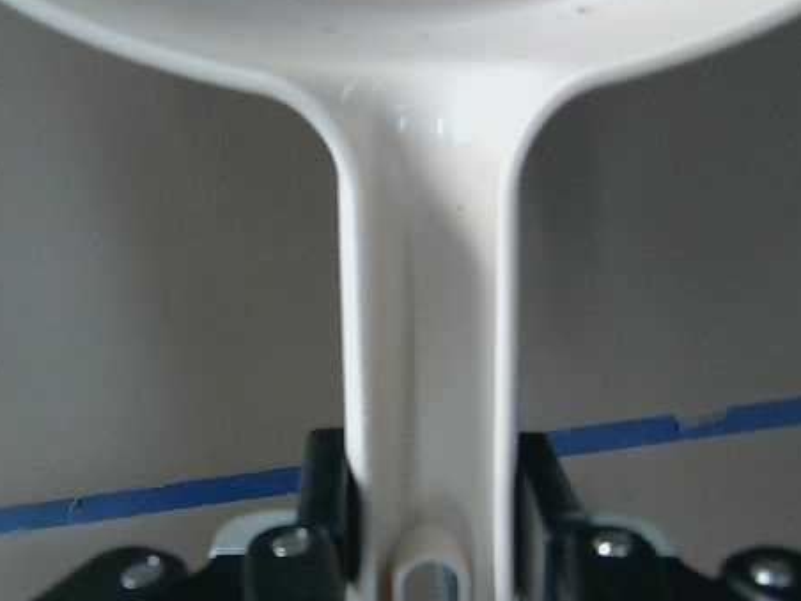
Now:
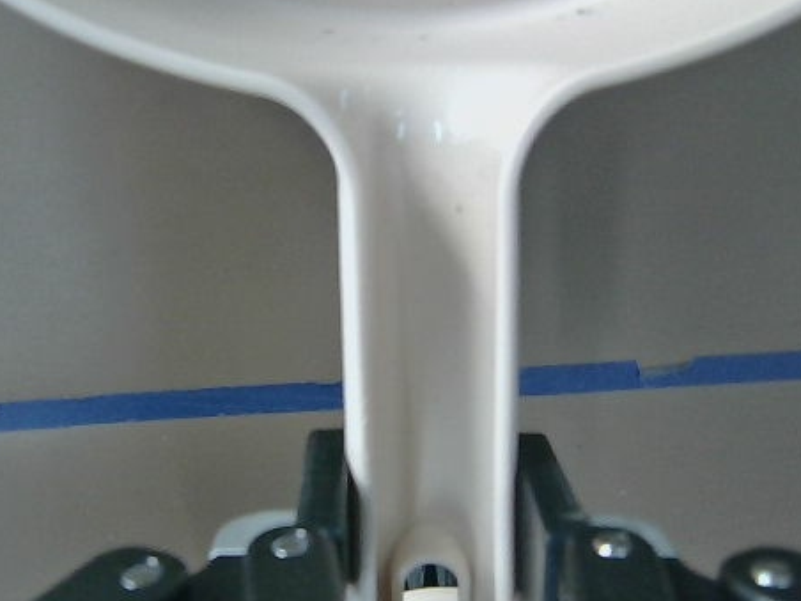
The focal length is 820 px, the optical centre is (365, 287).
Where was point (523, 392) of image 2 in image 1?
[568, 451]
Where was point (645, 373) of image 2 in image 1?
[683, 425]
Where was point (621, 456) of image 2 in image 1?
[666, 505]
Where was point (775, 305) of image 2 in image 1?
[798, 353]
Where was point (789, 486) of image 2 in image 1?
out of view
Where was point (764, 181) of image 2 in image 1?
[775, 240]
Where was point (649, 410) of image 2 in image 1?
[689, 460]
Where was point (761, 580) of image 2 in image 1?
on the gripper
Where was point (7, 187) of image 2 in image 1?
[84, 299]
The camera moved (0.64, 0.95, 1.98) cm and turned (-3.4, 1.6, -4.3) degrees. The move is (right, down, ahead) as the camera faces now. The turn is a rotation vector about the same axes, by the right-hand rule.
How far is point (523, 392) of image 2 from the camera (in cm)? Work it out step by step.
Match in image 1: (568, 451)
Lens distortion: small
With the camera's turn undone = (568, 451) rotated by (3.4, -1.6, 4.3) degrees = (531, 414)
Shift in y = 414 - 392 = 22 px
Pixels from centre = 414 - 287 = 127 px
Depth = (focal length * move down - pixels from centre * move ahead) / shift = (820 * 0.95 - 127 * 1.98) / 22 = (779 - 251.46) / 22 = 527.54 / 22 = 24.0 cm
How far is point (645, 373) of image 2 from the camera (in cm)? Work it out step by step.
Match in image 1: (683, 425)
Lens distortion: small
With the camera's turn undone = (683, 425) rotated by (3.4, -1.6, 4.3) degrees = (645, 396)
Shift in y = 396 - 373 = 23 px
Pixels from centre = 396 - 287 = 109 px
Depth = (focal length * move down - pixels from centre * move ahead) / shift = (820 * 0.95 - 109 * 1.98) / 23 = (779 - 215.82) / 23 = 563.18 / 23 = 24.5 cm
